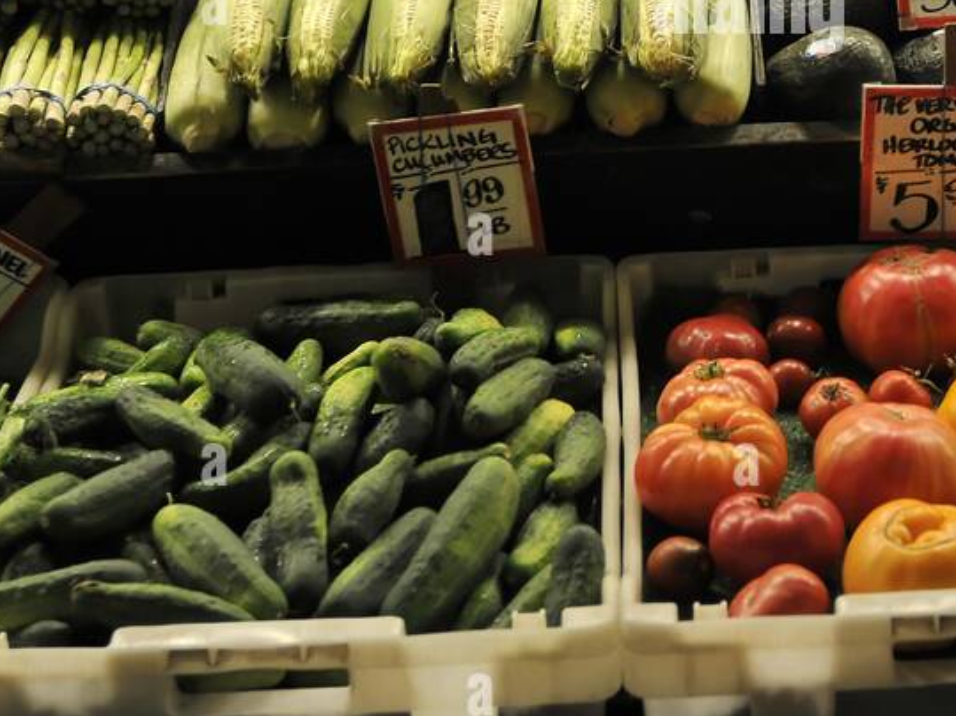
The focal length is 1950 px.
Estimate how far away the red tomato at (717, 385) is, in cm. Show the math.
Edge pixels: (657, 398), (778, 388)
Actual span ≈ 14.5 cm
Apparent span = √((778 − 657)² + (398 − 388)²) = 121 px
Depth = focal length × actual span ÷ apparent span = 1950 × 14.5 ÷ 121 = 233.7 cm
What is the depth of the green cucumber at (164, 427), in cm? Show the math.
Edge pixels: (114, 401), (226, 454)
Actual span ≈ 13.7 cm
Apparent span = √((226 − 114)² + (454 − 401)²) = 124 px
Depth = focal length × actual span ÷ apparent span = 1950 × 13.7 ÷ 124 = 215.4 cm
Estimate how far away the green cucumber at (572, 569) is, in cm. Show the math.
Edge pixels: (578, 525), (556, 626)
Actual span ≈ 10.7 cm
Apparent span = √((578 − 556)² + (626 − 525)²) = 103 px
Depth = focal length × actual span ÷ apparent span = 1950 × 10.7 ÷ 103 = 202.6 cm
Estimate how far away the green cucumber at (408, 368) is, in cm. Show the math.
Edge pixels: (372, 365), (445, 365)
Actual span ≈ 8.4 cm
Apparent span = 445 − 372 = 73 px
Depth = focal length × actual span ÷ apparent span = 1950 × 8.4 ÷ 73 = 224.4 cm
